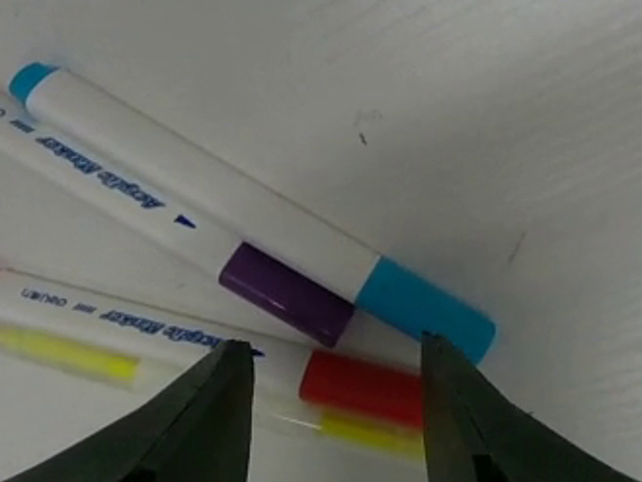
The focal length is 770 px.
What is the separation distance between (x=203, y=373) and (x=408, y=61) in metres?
0.079

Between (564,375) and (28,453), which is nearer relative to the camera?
(564,375)

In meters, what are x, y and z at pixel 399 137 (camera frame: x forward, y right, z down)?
(0.167, 0.017, -0.022)

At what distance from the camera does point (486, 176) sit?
0.165 m

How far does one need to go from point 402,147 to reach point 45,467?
0.342 ft

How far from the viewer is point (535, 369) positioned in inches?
6.87

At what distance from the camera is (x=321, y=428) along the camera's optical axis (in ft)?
0.628

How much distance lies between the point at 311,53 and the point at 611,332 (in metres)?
0.090

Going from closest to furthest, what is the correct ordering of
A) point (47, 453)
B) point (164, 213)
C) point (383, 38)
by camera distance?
point (383, 38)
point (164, 213)
point (47, 453)

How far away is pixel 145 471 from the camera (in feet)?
0.276

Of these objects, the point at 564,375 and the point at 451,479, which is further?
the point at 564,375

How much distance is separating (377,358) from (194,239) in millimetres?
53

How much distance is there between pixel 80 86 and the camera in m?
0.185

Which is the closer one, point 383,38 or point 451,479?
point 451,479

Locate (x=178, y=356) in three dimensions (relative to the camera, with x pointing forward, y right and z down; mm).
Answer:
(194, -35, 29)

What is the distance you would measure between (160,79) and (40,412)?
0.342ft

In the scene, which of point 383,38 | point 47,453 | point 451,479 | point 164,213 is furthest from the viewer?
point 47,453

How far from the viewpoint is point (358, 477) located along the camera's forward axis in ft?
0.645

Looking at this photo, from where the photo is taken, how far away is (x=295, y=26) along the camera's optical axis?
16.7 centimetres

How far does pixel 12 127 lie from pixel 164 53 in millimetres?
44

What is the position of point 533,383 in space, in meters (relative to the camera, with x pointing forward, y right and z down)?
(0.176, 0.049, 0.033)

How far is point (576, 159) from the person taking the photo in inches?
6.22

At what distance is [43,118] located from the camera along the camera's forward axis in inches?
7.33
